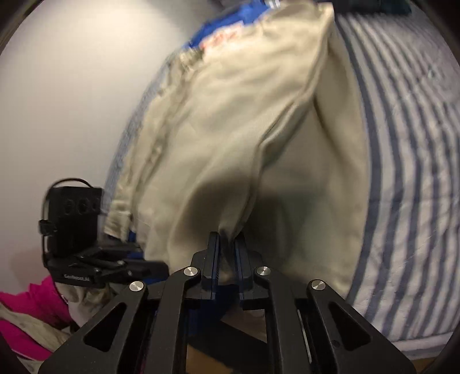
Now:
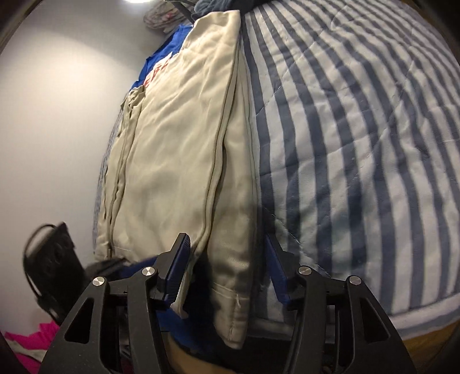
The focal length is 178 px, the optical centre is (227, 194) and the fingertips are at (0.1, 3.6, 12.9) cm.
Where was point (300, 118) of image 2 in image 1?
[408, 159]
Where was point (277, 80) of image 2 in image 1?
[387, 109]
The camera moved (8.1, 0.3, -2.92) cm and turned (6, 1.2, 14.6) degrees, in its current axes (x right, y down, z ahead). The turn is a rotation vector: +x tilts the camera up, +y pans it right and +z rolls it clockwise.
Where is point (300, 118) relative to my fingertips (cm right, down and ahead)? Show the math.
In image 1: (408, 159)
Lens distortion: too large to triangulate
Depth ≈ 12.3 cm
Right of the camera ≈ 5.8 cm
Down from the camera ≈ -6.0 cm
Offset = (right, down, depth) - fingertips = (5.8, -6.0, 12.3) - (0.1, 3.6, 12.9) = (5.7, -9.6, -0.6) cm
Between the fingers? no
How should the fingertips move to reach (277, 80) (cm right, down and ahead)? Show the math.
In image 1: (387, 109)
Lens distortion: too large to triangulate
Depth ≈ 14.4 cm
Right of the camera ≈ 4.9 cm
Down from the camera ≈ -11.1 cm
Offset = (right, down, depth) - fingertips = (4.9, -11.1, 14.4) - (0.1, 3.6, 12.9) = (4.8, -14.7, 1.5) cm
Between the fingers? no
